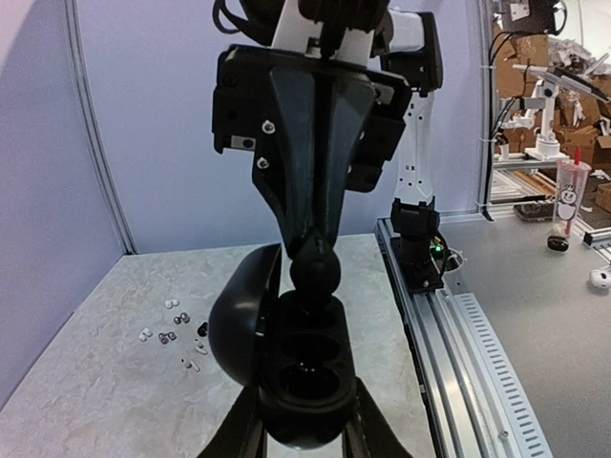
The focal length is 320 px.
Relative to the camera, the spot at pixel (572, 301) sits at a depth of 17 inches.
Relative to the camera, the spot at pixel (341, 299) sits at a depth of 22 inches.
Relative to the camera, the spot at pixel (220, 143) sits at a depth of 7 inches.
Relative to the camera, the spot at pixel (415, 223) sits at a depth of 22 inches.
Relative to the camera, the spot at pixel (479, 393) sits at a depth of 13 inches.
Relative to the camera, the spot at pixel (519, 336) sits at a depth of 16 inches.
